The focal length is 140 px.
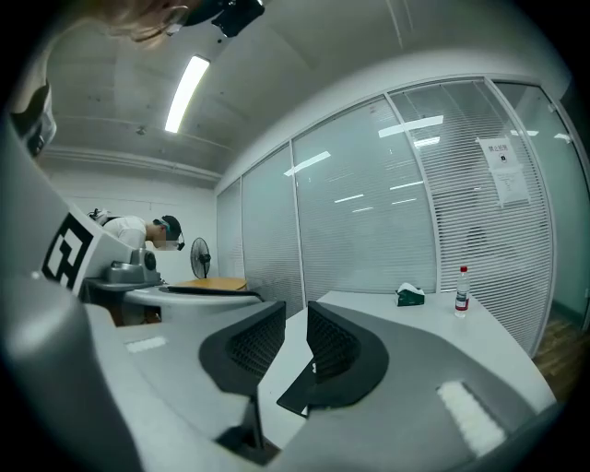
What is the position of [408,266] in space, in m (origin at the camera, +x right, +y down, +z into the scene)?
(0.730, 0.219, 0.750)

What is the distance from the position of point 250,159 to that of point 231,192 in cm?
66.6

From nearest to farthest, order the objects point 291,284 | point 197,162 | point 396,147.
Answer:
point 396,147 → point 291,284 → point 197,162

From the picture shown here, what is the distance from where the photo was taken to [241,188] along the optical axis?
201.8 centimetres

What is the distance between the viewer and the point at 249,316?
0.078m

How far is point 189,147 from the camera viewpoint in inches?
87.58

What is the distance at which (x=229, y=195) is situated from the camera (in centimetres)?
229.7

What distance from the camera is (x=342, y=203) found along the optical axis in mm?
1054

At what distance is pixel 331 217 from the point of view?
3.642 feet

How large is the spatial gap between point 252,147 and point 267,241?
151.8 centimetres

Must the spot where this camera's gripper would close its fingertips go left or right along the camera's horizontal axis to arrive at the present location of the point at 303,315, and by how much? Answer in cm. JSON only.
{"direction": "right", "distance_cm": 4.3}

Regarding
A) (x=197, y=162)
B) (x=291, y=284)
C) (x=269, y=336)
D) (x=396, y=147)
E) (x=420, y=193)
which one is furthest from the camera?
(x=197, y=162)

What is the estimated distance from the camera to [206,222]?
8.295 feet

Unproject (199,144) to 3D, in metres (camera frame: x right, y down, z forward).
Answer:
(-1.982, -1.813, 2.182)

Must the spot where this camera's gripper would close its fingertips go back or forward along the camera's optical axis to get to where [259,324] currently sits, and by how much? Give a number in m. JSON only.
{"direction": "back", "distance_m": 0.032}

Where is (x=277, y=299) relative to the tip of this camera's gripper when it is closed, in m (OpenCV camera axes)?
(-0.222, 0.695, 1.371)

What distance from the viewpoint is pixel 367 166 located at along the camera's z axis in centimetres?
92.7

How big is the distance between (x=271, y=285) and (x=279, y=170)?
1.337 m

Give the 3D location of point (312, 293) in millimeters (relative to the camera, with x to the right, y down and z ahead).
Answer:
(143, 548, 1195)

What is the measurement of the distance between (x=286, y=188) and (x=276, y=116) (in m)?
1.199

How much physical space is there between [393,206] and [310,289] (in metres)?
0.960

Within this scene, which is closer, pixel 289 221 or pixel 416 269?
pixel 416 269

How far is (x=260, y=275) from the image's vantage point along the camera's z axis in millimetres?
1666

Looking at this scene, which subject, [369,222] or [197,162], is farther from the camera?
[197,162]

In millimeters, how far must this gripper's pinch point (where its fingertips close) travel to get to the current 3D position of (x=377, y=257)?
969

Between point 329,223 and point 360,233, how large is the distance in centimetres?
26.9
